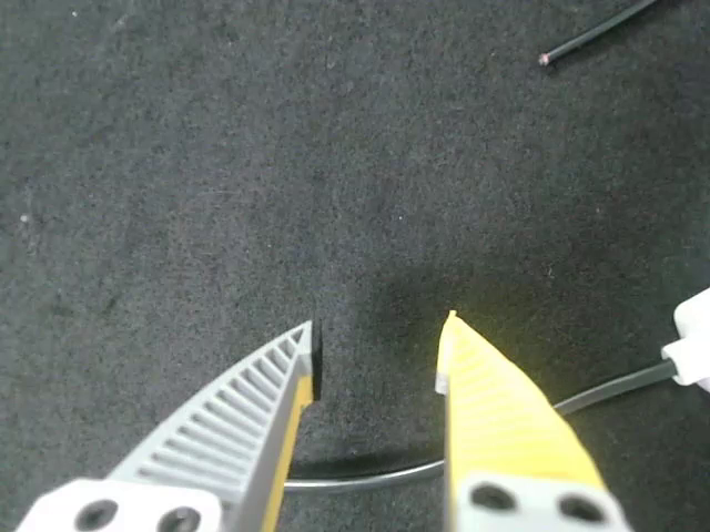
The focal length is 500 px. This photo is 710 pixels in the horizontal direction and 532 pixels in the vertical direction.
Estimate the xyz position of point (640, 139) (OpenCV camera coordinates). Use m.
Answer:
(0.084, -0.034, 0.143)

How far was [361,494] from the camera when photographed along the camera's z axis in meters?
0.156

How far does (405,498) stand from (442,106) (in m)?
0.118

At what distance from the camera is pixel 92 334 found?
15.7 centimetres

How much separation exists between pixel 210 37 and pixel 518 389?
126mm

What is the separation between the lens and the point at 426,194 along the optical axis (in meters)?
0.148

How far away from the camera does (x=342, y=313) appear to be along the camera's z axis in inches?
5.97

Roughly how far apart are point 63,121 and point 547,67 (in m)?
0.142

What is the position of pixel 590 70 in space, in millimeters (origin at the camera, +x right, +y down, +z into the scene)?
(69, -53, 142)

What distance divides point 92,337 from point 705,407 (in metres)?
0.186

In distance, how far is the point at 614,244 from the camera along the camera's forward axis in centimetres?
14.6

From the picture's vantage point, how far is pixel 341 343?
0.152m

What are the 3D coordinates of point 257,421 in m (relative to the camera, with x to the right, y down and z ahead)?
(-0.016, 0.030, 0.093)

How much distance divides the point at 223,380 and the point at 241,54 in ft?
0.312

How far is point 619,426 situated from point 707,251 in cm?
5.7

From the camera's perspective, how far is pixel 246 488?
79mm

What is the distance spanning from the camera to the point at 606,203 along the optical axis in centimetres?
14.5

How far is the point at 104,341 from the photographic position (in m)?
0.157
